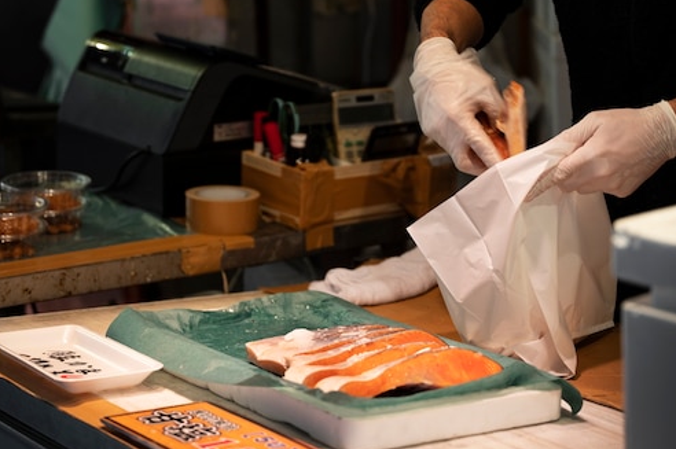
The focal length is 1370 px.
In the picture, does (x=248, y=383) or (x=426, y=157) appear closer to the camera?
(x=248, y=383)

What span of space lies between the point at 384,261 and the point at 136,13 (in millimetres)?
2788

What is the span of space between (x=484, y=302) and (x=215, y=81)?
122 cm

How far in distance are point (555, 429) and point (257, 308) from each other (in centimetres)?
71

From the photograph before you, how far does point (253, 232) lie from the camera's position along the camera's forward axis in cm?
335

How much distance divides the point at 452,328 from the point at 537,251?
0.32m

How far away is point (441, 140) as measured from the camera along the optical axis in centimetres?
270

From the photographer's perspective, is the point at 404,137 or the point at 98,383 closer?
the point at 98,383

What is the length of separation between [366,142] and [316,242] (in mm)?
291

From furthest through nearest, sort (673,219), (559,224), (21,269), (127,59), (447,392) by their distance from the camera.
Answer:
(127,59)
(21,269)
(559,224)
(447,392)
(673,219)

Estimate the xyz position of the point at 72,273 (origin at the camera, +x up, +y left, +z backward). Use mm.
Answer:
(-111, 594, -3072)

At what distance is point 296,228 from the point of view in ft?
11.1

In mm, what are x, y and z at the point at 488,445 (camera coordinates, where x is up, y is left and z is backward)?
(-331, -225, -2048)

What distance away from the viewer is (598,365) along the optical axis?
2.50m

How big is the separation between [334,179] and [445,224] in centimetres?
92

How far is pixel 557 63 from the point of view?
16.7ft

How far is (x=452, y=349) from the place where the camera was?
2.20 meters

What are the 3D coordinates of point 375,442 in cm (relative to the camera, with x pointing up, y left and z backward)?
(-32, -5, -199)

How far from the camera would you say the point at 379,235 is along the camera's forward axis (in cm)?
353

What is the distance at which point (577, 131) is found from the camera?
240cm

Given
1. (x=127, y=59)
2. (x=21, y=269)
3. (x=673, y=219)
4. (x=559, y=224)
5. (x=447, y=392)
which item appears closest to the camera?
(x=673, y=219)

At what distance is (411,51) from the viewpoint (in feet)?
18.8
